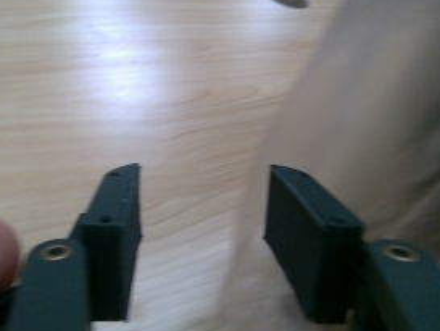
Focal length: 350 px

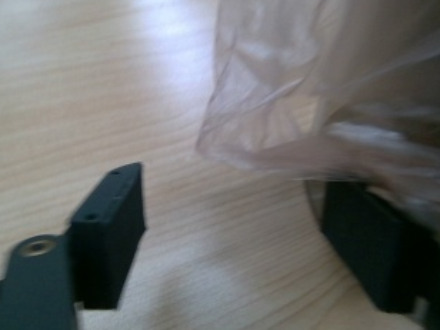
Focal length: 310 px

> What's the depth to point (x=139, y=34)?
roughly 23.7 centimetres
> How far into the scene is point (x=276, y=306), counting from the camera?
roughly 12.3 centimetres
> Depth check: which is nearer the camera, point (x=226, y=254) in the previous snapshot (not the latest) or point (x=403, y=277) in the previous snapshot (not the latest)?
point (x=403, y=277) in the previous snapshot (not the latest)
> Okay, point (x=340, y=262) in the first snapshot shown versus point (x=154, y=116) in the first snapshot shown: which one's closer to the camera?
point (x=340, y=262) in the first snapshot shown
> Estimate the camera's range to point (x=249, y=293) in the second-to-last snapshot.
roughly 17.1 centimetres
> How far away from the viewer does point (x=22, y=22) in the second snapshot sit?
roughly 25.4 centimetres
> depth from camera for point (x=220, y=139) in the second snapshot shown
roughly 16.9 centimetres
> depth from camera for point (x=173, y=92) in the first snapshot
roughly 25.9 centimetres
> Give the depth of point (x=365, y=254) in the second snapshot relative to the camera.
roughly 8.1 centimetres
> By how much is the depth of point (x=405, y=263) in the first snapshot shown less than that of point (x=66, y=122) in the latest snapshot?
11.3 centimetres
